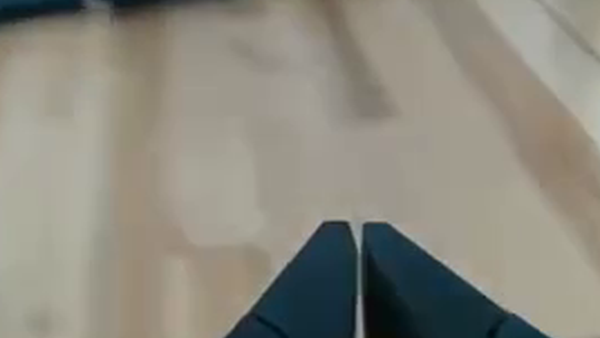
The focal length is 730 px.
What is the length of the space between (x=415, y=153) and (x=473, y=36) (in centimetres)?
13.1

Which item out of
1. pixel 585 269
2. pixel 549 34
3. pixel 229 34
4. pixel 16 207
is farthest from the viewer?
pixel 229 34

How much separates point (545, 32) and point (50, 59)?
344mm

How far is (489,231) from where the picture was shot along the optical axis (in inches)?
13.26

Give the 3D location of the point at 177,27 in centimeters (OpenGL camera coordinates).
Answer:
(-9.1, 10.5, -53.6)

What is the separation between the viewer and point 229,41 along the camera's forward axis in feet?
1.665

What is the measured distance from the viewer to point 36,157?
1.386 ft

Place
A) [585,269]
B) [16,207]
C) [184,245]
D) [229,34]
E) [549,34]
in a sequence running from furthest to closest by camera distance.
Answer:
[229,34]
[549,34]
[16,207]
[184,245]
[585,269]

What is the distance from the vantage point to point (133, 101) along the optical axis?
459 mm

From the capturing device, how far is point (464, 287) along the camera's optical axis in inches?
3.30

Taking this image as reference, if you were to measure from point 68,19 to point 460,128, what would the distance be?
332mm

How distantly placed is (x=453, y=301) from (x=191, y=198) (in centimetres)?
30.7

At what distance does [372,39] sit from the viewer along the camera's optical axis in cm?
48.9

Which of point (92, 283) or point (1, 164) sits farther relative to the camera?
point (1, 164)

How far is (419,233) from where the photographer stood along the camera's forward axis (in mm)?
342

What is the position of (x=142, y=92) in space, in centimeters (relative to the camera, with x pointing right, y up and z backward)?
(-10.2, 5.0, -46.7)

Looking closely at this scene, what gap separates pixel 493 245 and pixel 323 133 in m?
0.122

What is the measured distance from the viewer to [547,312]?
29.8cm

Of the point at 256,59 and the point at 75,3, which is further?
the point at 75,3

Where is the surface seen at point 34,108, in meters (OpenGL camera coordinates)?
(-0.172, 0.039, -0.467)

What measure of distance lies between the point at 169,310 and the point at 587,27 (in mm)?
328

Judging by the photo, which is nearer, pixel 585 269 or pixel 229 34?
pixel 585 269

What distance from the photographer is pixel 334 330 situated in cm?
7.2
